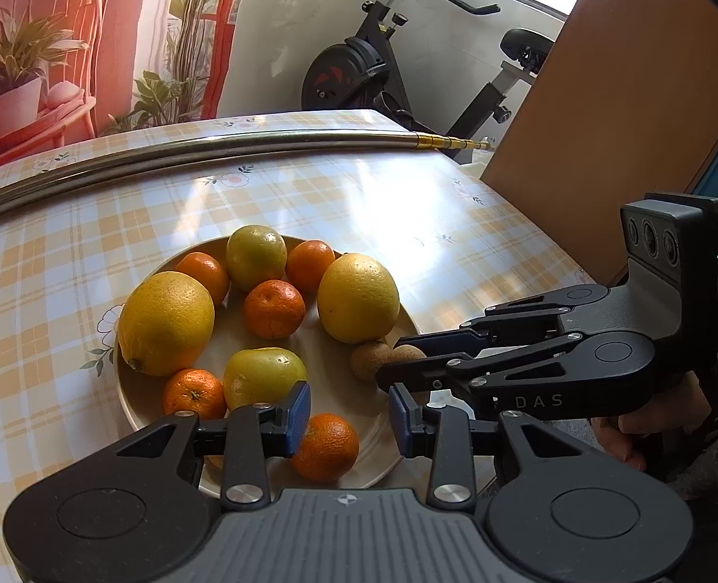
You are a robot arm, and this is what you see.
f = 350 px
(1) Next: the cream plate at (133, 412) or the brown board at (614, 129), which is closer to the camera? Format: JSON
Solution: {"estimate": "cream plate"}
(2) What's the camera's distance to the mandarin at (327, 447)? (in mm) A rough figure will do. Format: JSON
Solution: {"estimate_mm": 152}
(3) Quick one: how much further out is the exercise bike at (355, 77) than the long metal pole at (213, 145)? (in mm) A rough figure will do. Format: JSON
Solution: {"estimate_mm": 779}
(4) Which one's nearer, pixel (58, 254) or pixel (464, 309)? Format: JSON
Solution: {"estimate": "pixel (58, 254)"}
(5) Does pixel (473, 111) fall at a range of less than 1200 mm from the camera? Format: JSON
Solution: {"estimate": true}
